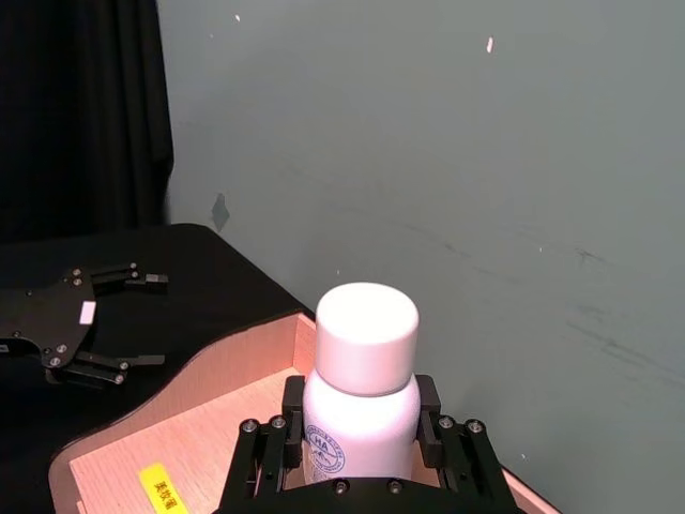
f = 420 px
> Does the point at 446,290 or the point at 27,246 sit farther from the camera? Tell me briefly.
Probably the point at 27,246.
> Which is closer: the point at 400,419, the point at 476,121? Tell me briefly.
Should be the point at 400,419.
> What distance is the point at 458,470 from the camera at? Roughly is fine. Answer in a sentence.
I'd say 123 mm.
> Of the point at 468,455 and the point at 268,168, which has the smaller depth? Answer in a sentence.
The point at 468,455 is nearer.
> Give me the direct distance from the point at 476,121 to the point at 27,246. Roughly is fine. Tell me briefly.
About 714 mm, straight-line.
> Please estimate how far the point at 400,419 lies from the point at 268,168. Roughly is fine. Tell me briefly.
roughly 567 mm
